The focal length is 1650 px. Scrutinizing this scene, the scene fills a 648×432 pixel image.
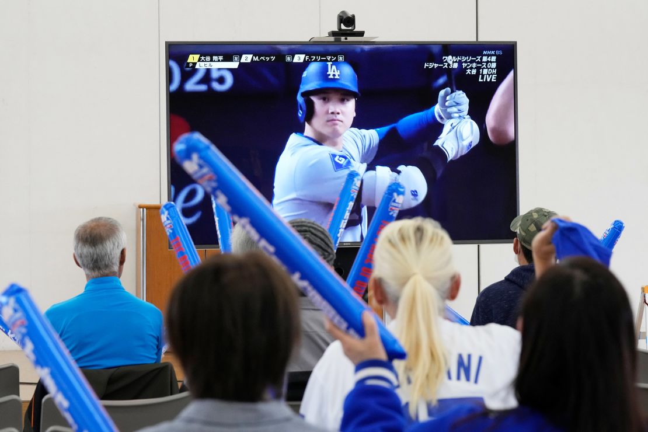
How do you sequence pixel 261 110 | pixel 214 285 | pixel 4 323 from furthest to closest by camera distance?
pixel 261 110 → pixel 4 323 → pixel 214 285

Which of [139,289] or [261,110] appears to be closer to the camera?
[261,110]

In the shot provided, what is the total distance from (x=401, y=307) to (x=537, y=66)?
36.1ft

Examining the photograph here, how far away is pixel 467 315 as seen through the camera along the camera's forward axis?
44.7ft

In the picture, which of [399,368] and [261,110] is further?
[261,110]

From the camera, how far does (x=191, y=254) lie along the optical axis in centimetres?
504

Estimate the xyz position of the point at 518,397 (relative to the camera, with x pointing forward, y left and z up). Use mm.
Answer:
(2078, -245, -229)

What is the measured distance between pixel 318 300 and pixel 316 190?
21.1 ft

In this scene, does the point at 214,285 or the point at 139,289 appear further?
the point at 139,289

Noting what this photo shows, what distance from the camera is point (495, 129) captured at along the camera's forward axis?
927cm

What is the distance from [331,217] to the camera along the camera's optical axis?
607 centimetres

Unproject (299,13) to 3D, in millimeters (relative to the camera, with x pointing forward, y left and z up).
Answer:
(13195, 199, 1624)

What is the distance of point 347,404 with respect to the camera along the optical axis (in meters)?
2.13

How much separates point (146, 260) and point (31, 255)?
1.56m

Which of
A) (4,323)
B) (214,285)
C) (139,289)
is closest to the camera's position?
(214,285)

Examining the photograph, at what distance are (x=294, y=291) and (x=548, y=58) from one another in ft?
39.2

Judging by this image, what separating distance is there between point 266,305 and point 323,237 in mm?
2728

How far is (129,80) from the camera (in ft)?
42.3

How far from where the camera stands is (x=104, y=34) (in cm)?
1287

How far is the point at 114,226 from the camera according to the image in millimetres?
5477

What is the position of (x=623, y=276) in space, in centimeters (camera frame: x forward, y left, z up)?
(1375, -250, -50)

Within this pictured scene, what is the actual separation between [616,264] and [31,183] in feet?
15.9

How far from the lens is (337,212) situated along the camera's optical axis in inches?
229
